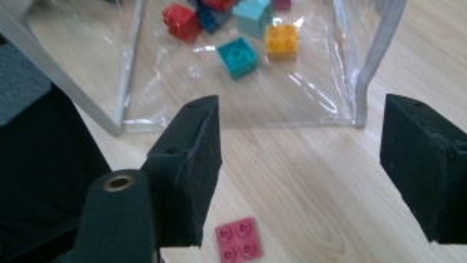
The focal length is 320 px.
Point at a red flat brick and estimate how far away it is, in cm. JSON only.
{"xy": [237, 242], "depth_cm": 25.7}
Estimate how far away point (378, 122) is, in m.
0.307
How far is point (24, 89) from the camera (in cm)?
111.5
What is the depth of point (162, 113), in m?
0.326
